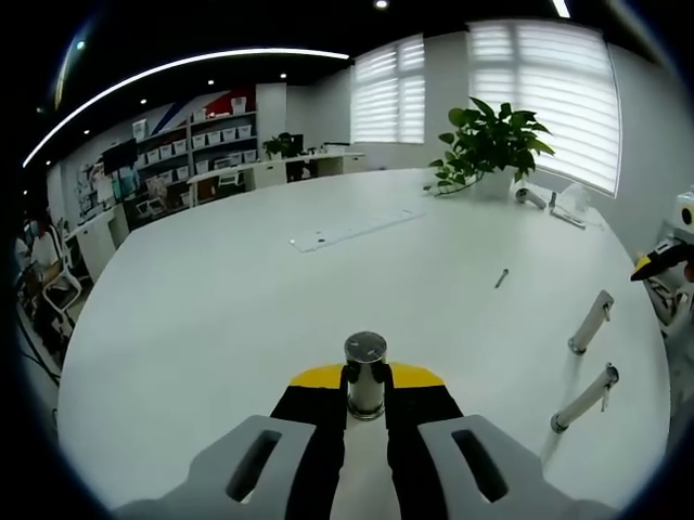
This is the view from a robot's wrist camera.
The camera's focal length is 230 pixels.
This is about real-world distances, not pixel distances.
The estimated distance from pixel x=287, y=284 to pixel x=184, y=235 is 359 mm.
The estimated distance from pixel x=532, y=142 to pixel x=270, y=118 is 5000 mm.
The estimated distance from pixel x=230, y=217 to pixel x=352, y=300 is 438 mm.
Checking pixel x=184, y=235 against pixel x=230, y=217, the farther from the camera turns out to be pixel x=230, y=217.
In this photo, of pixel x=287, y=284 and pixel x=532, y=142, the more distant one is pixel x=532, y=142.
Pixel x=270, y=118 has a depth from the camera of 3881 mm.
